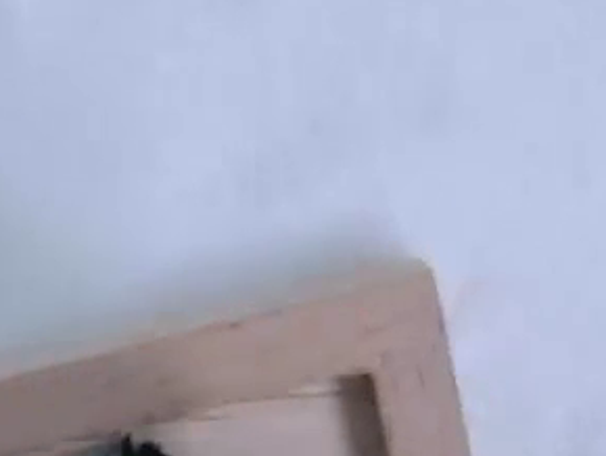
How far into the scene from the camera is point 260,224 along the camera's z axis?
0.110 metres

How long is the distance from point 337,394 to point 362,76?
3.7 centimetres

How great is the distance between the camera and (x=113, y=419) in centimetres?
11.0

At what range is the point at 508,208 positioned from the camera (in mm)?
113

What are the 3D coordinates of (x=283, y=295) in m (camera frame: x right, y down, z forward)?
(-0.002, 0.008, 0.109)

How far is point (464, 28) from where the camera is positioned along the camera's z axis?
0.108 meters

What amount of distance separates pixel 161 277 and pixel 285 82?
0.086 ft

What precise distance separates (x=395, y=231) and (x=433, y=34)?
2.2 cm

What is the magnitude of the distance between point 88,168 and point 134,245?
0.010 m

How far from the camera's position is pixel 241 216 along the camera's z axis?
0.360ft

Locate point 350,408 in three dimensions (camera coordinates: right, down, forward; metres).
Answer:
(0.006, 0.022, 0.114)

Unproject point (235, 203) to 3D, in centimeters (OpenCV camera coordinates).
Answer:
(-0.8, -0.3, 10.9)

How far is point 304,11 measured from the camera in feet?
0.346

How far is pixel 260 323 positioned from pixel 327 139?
0.87 inches

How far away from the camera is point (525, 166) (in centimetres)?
11.2

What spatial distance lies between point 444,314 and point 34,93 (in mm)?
54

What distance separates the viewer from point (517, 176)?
0.367 feet

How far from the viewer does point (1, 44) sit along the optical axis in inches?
4.05
